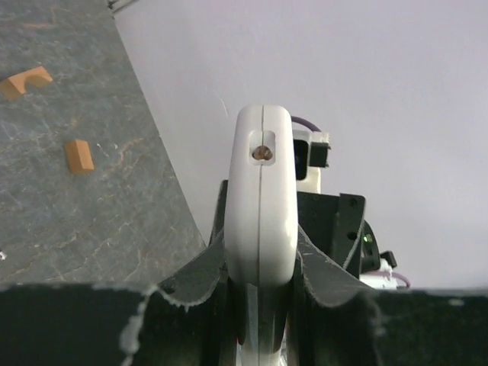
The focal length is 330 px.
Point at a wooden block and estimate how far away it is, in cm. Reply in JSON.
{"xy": [78, 152], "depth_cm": 51.8}
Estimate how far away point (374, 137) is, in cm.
78.6
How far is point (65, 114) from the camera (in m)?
0.551
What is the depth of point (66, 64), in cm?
59.7
